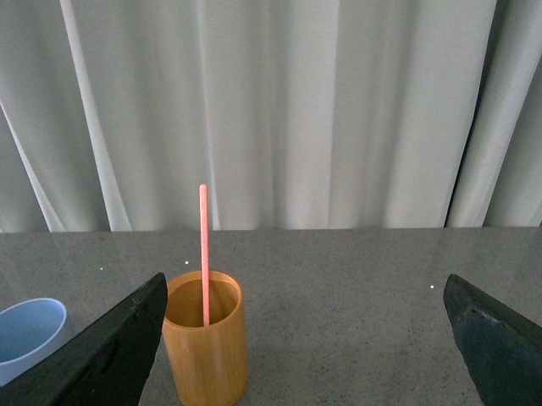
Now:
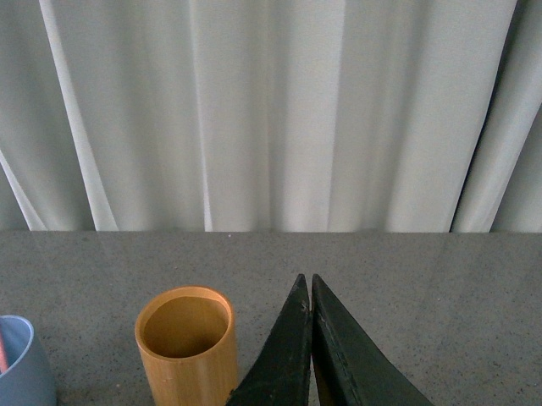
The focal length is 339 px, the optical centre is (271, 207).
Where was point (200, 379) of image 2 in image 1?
[214, 347]
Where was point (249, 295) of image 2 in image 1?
[255, 286]
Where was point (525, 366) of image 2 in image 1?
hidden
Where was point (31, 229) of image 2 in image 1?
[51, 230]
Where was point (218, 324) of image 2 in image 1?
[228, 305]
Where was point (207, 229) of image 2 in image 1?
[214, 228]
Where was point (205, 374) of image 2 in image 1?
[218, 343]
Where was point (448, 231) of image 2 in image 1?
[442, 226]
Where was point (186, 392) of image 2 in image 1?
[202, 359]
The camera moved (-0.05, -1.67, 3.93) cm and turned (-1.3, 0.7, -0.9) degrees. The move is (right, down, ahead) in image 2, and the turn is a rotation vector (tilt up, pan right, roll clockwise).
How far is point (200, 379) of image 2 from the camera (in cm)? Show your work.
Match in image 1: (214, 347)
Lens distortion: small
Corrected for the turn = (214, 347) rotated by (1.3, -0.7, 0.9) degrees = (208, 337)
Parallax in y = 337 - 379 = -42 px
Pixels from centre = 337 - 207 = 130 px
Depth = (focal length * move down - pixels from centre * move ahead) / parallax = (339 * (-1.67) - 130 * 3.93) / (-42) = (-566.13 - 510.9) / (-42) = -1077.03 / (-42) = 25.6 cm
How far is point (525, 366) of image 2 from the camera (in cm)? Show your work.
Match in image 1: hidden, so can't triangulate
Depth by eye ~ 38.3 cm
